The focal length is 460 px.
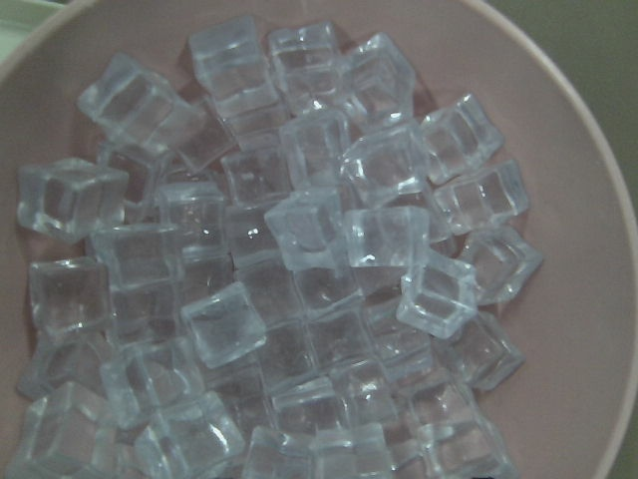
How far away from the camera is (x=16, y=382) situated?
0.144m

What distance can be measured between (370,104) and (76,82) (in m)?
0.092

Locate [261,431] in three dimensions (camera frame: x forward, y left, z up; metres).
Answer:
(0.161, 0.020, -0.066)

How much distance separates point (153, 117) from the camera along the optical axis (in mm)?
148

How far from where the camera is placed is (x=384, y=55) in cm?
15.7

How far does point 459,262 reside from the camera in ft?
0.564

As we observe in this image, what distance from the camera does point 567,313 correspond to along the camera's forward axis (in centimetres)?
16.0

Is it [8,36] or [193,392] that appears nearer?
[193,392]

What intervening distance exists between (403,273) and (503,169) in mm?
52

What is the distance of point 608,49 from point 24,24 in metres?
0.293

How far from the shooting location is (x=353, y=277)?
17.4cm

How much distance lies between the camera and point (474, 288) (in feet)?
0.560

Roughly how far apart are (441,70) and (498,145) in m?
0.034

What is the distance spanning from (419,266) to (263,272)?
57 mm

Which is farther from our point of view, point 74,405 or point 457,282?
point 457,282

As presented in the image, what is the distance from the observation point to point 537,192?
6.50 inches

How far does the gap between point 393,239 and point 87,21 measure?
4.33 inches

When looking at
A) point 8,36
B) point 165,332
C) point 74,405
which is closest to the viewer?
point 74,405

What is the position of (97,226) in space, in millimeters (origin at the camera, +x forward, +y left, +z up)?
(150, 72, 5)

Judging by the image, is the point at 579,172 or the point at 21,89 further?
the point at 579,172

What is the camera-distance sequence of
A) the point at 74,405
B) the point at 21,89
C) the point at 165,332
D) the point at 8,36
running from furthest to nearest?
1. the point at 8,36
2. the point at 165,332
3. the point at 74,405
4. the point at 21,89

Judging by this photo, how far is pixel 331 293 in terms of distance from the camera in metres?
0.178

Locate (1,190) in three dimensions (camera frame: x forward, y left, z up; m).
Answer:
(0.134, 0.092, 0.015)
